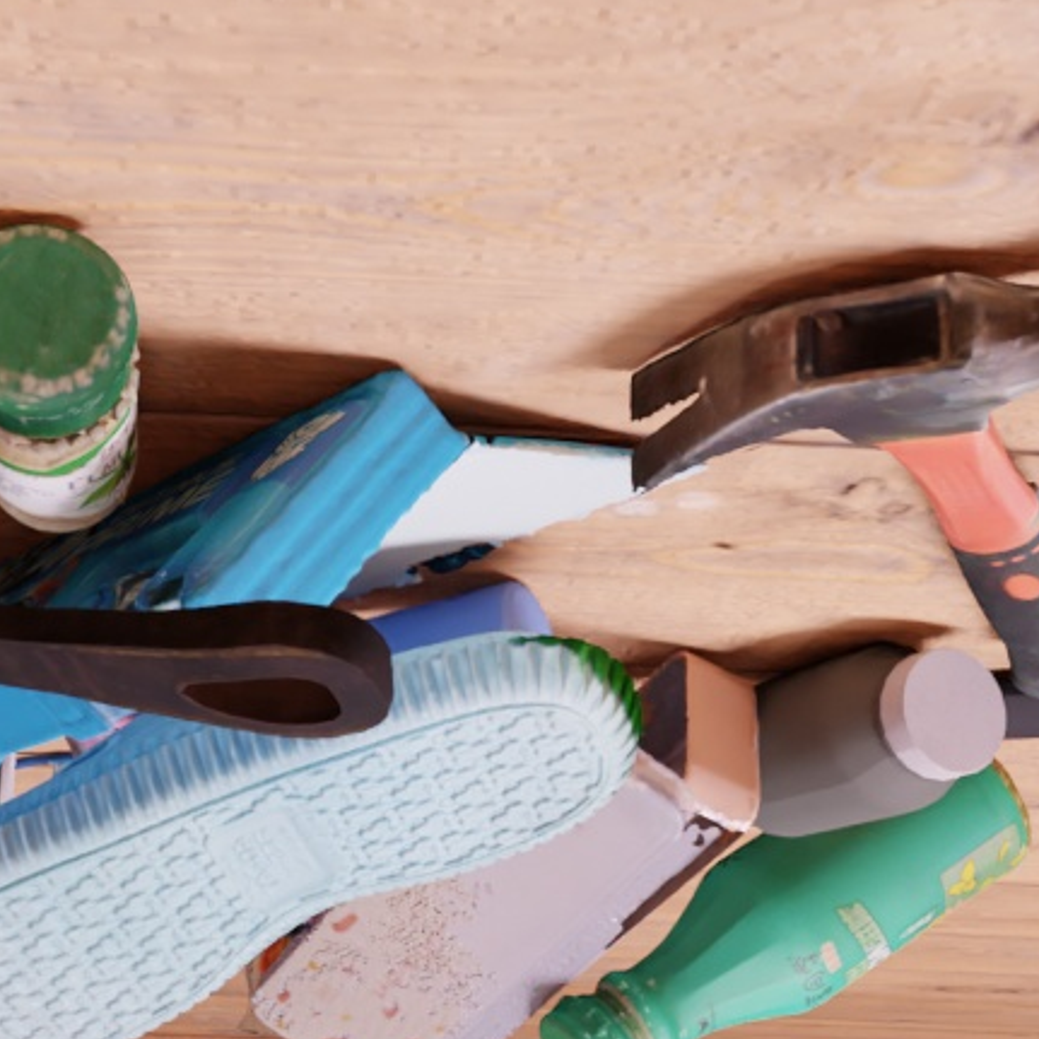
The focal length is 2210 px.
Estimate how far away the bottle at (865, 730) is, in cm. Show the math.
Endpoints: (758, 757), (1005, 707)
Physical span ≈ 8.9 cm
Apparent span = √((1005 − 758)² + (757 − 707)²) = 252 px
Depth = focal length × physical span / apparent span = 2210 × 8.9 / 252 = 78.1 cm
